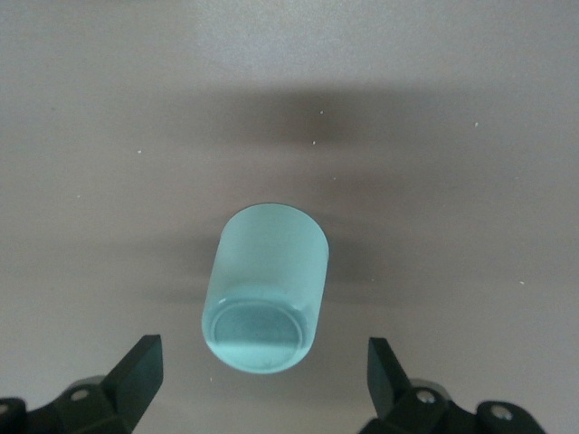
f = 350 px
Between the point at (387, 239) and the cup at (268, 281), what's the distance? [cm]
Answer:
10.1cm.
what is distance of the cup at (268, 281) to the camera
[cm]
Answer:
16.8cm.
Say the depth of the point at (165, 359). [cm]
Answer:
29.4cm.
